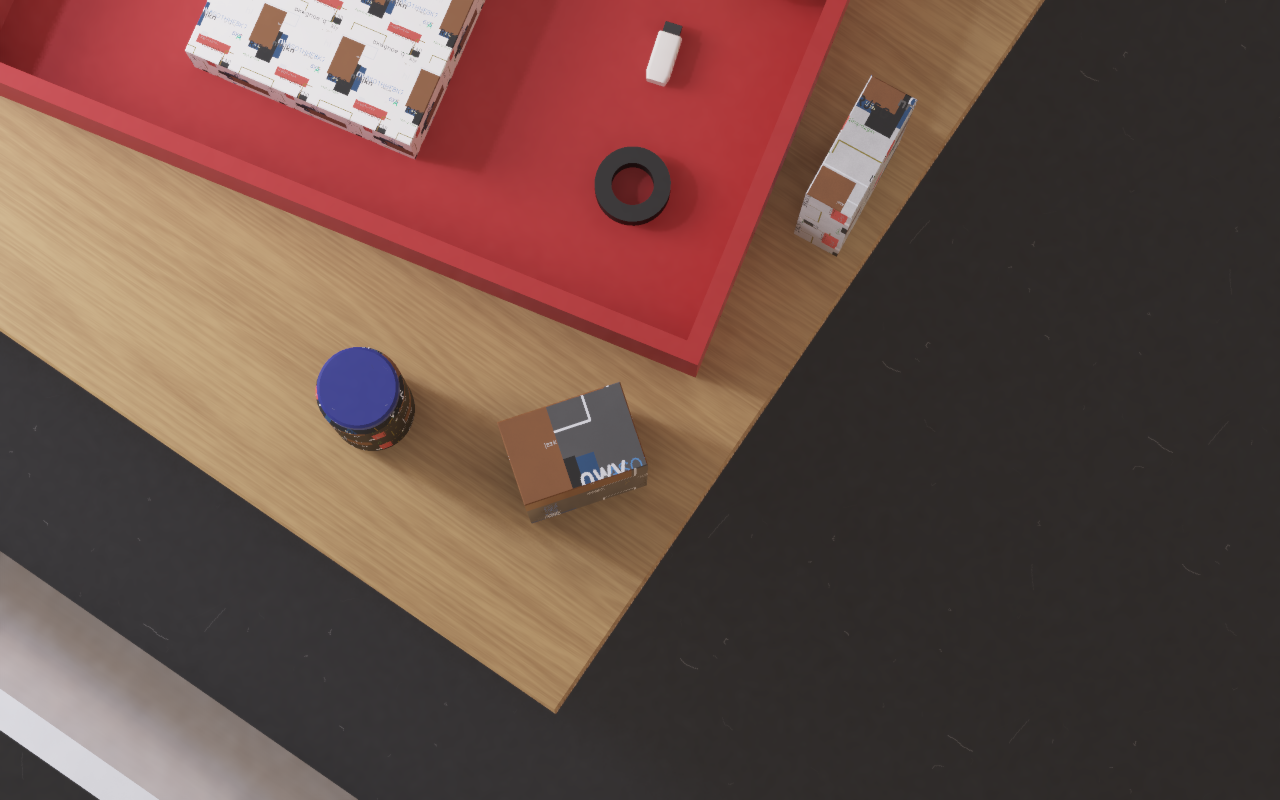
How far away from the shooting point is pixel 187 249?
2.451 metres

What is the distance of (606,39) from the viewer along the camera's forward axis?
2468mm

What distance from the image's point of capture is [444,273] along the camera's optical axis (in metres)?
2.436

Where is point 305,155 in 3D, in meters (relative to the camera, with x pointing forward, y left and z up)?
(2.457, 0.252, 0.184)

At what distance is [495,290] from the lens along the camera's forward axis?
2.413 metres

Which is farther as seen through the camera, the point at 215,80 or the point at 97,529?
the point at 97,529

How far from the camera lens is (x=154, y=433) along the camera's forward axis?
243.6cm

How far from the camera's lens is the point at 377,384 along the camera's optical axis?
7.530ft

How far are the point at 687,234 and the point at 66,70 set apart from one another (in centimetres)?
48.5

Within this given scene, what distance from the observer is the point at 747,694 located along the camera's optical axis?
3231mm

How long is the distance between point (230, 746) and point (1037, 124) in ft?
3.551

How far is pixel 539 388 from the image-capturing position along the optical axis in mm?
2440

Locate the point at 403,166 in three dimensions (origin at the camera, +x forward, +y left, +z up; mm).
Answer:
(2456, 178, 176)

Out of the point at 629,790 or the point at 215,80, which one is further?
the point at 629,790

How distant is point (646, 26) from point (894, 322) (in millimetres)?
867

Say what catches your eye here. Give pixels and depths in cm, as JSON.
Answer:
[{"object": "box", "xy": [574, 452], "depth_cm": 227.2}]

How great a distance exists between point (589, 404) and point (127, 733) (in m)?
0.391
